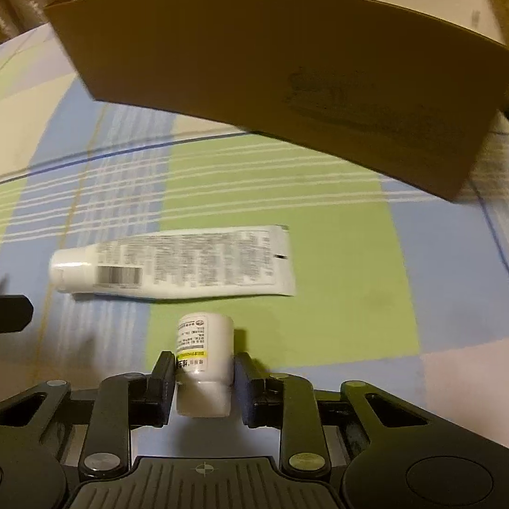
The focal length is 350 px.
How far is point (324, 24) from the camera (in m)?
0.134
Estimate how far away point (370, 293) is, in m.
0.175
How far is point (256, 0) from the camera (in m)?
0.140
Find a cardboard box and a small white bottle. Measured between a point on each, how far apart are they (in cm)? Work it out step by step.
Cardboard box: pixel (380, 62), depth: about 13.6 cm
Small white bottle: pixel (203, 334), depth: about 13.9 cm
Offset across the image: about 15.9 cm
Depth offset = 13.9 - 13.6 = 0.3 cm
Total distance = sqrt(offset across the image^2 + depth offset^2) = sqrt(15.9^2 + 0.3^2) = 15.9 cm
